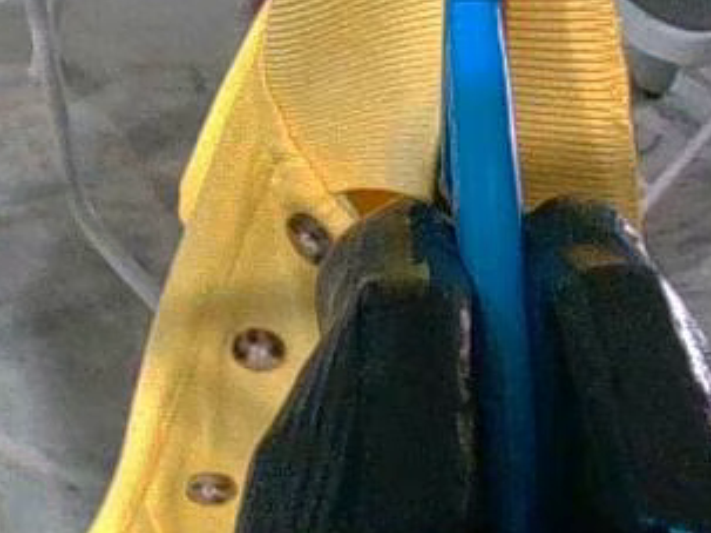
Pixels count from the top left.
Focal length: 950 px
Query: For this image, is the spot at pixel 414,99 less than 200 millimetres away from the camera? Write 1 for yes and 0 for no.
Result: 1
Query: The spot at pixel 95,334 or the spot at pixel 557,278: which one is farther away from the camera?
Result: The spot at pixel 95,334 is further.
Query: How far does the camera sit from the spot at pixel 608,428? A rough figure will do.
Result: Depth: 61 millimetres.
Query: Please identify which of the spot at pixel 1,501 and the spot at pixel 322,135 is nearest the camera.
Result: The spot at pixel 322,135 is in front.
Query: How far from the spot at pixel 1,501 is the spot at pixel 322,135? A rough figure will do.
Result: My estimate is 930 millimetres.
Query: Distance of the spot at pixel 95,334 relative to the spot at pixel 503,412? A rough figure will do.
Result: I get 1046 millimetres.
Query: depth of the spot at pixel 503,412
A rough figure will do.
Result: 73 millimetres or so.
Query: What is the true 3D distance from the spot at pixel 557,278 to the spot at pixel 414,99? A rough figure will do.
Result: Looks like 39 millimetres.
